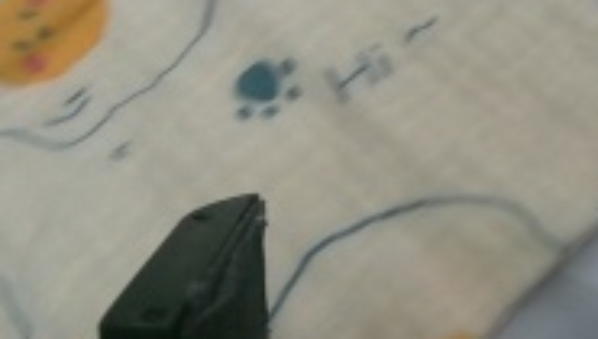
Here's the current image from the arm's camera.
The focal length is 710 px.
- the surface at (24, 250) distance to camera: 15.3cm
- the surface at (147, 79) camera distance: 16.5cm
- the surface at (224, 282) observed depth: 8.2cm
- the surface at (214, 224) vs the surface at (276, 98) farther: the surface at (276, 98)
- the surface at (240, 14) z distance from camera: 16.6cm
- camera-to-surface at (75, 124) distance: 16.4cm
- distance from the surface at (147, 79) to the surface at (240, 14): 2.6cm
